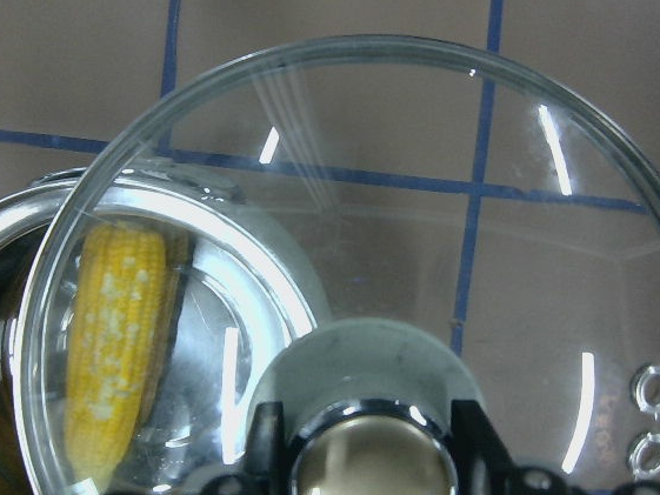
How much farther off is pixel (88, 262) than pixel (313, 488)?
0.183 meters
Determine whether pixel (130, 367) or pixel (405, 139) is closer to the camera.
Pixel (130, 367)
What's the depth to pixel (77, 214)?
0.191 meters
